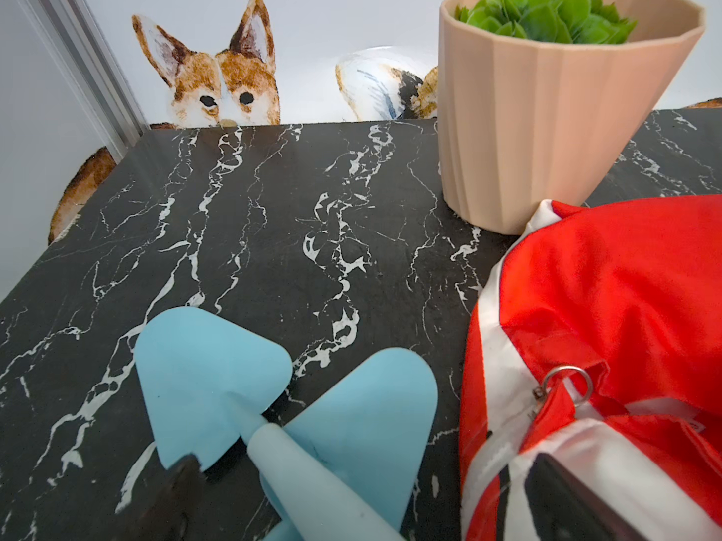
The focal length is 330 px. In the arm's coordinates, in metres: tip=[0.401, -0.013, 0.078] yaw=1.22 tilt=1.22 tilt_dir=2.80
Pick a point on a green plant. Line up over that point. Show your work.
Green plant: pixel (569, 18)
Spot straight below the gripper: (373, 504)
Gap right in the picture ≈ 0.105 m
Gap up in the picture ≈ 0.180 m
Picture right, in the arm's axes = (cos(yaw), sin(yaw)) = (cos(1.22), sin(1.22)) = (0.344, 0.939)
Picture up, in the arm's axes = (-sin(yaw), cos(yaw)) = (-0.939, 0.344)
Move = gap right × picture right + gap up × picture up = 0.105 × (0.344, 0.939) + 0.180 × (-0.939, 0.344) = (-0.133, 0.161) m
Goal = tip + move = (0.401, -0.013) + (-0.133, 0.161) = (0.268, 0.148) m
Length of the move = √((-0.133)² + 0.161²) = 0.209 m
Lined up to begin with (within 0.02 m)? 0.209 ≥ 0.02, so no
